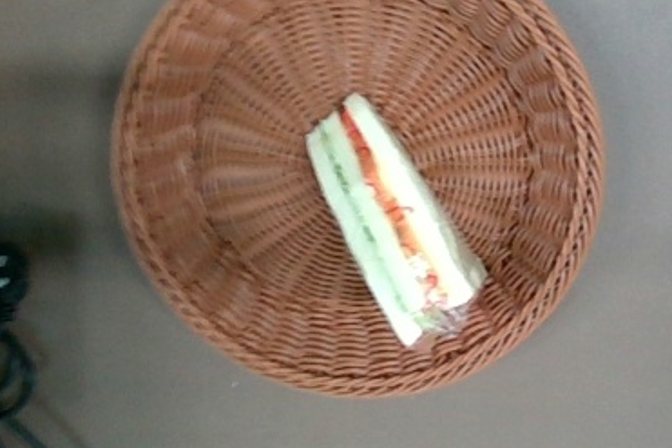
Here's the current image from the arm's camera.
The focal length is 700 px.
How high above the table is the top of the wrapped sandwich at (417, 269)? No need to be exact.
It reaches 126 millimeters.
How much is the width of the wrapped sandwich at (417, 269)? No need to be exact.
Close to 56 millimeters.
